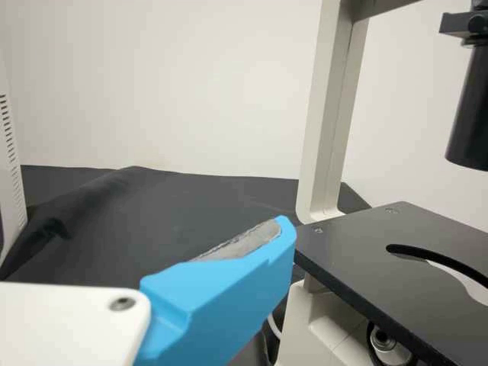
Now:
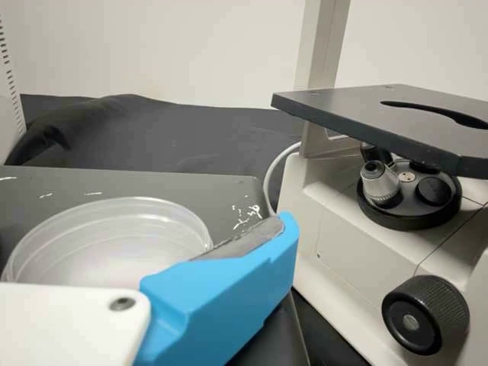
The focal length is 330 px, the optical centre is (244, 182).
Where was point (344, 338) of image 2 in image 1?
out of view
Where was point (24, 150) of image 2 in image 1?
[24, 247]
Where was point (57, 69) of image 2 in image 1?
[65, 141]
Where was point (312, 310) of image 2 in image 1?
out of view
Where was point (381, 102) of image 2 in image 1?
[387, 248]
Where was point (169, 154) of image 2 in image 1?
[170, 241]
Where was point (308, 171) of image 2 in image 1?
[313, 306]
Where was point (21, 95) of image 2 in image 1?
[28, 166]
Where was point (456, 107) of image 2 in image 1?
[466, 255]
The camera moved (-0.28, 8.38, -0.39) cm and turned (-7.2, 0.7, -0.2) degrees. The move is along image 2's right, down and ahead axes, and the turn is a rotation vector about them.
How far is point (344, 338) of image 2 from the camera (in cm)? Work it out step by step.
Same point in image 1: out of view, so can't triangulate
Estimated depth ≈ 28.4 cm
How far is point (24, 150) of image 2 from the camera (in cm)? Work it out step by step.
Same point in image 1: (24, 247)
Lens distortion: small
Without the rotation = (24, 247) rotated by (7.2, -0.7, 0.2) degrees = (22, 204)
Shift in y = 204 − 150 = 54 px
Pixels from centre = 204 − 182 = 22 px
Depth = (focal length × move down − pixels from centre × move ahead) / shift = (330 × 8.38 − 22 × (-0.39)) / 54 = (2765.4 − (-8.58)) / 54 = 2773.98 / 54 = 51.4 cm
